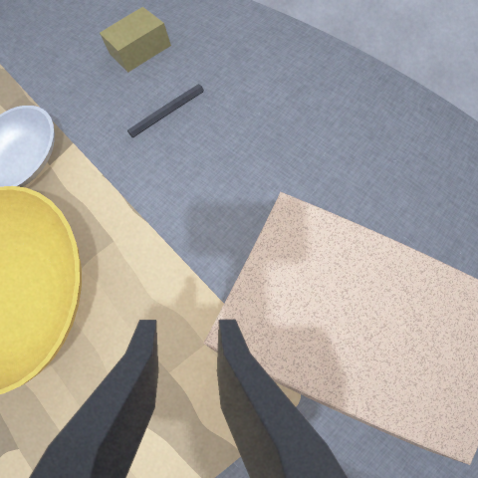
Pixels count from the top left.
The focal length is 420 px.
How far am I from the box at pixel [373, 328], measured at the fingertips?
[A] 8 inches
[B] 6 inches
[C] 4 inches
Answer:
C
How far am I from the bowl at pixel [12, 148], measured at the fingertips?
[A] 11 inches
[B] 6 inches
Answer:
A
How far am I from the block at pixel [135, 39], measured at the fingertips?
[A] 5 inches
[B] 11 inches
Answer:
B
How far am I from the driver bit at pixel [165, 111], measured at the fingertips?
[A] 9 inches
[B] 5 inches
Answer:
A
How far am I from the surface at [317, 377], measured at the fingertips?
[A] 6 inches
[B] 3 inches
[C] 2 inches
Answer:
B
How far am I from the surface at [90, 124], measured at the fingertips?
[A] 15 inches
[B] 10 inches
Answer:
B
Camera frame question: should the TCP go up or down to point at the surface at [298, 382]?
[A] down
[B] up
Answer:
A
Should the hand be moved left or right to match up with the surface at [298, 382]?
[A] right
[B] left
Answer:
A
